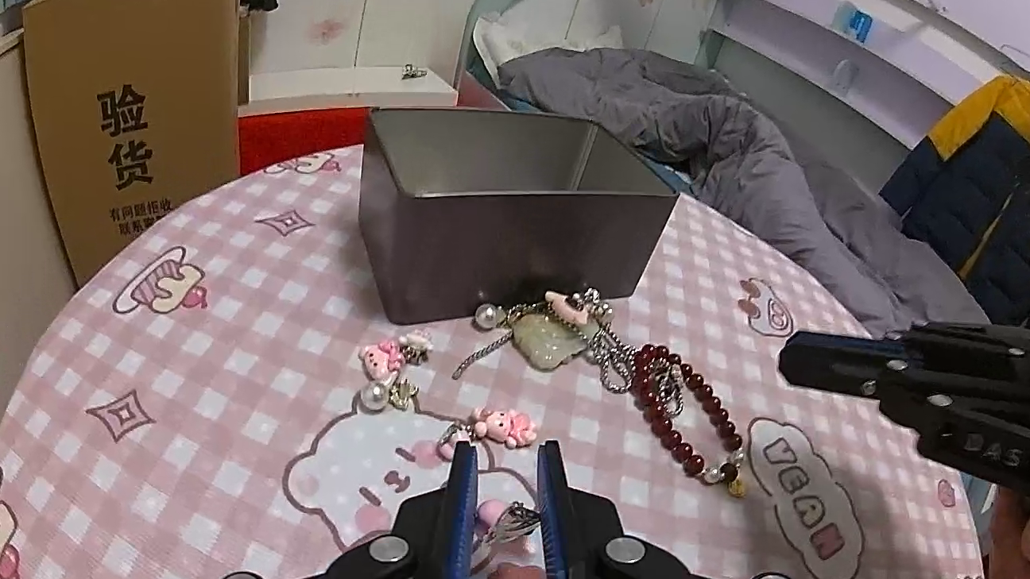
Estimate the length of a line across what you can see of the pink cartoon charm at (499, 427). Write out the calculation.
Actual size: about 2.5 cm
Edges: (473, 426), (536, 430)
Apparent size = sqrt((536 - 473)^2 + (430 - 426)^2) = 63 px
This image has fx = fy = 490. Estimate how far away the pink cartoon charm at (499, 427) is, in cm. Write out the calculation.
Depth = focal length * actual size / apparent size = 490 * 2.5 / 63 = 19.4 cm
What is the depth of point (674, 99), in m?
1.187
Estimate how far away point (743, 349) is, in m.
0.266
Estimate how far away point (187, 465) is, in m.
0.146
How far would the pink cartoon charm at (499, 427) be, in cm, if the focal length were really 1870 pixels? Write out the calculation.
Depth = focal length * actual size / apparent size = 1870 * 2.5 / 63 = 74.2 cm
